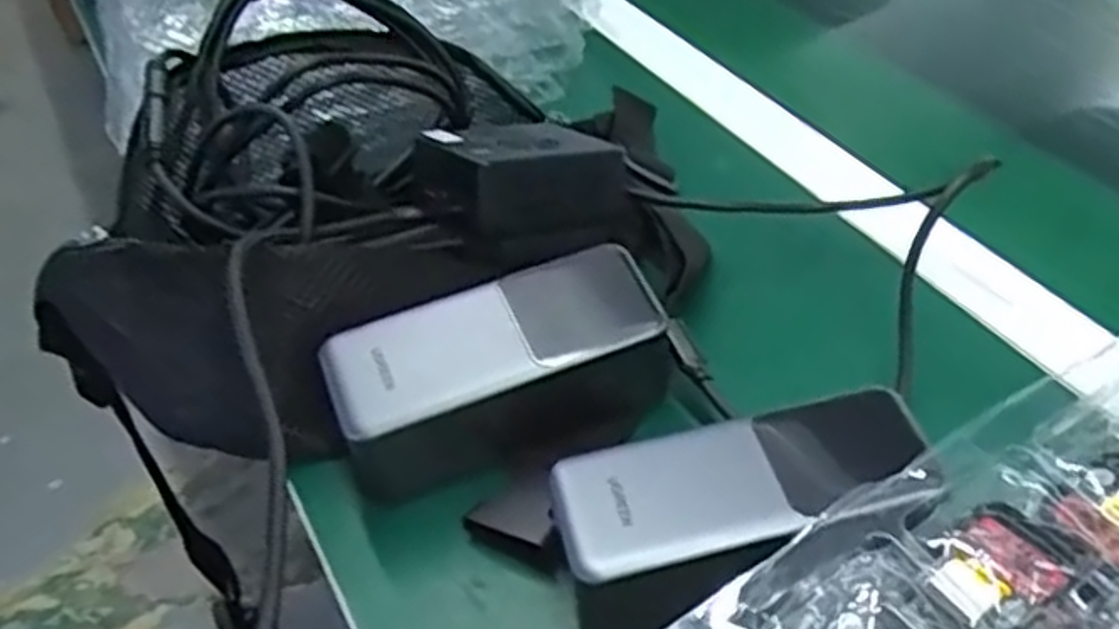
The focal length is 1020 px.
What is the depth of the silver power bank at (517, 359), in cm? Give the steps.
Edge pixels: (339, 428), (669, 318)
Real span ≈ 14.3 cm
Span in the image = √((669 − 339)² + (428 − 318)²) = 348 px
Distance = focal length × real span ÷ span in the image = 1020 × 14.3 ÷ 348 = 41.9 cm
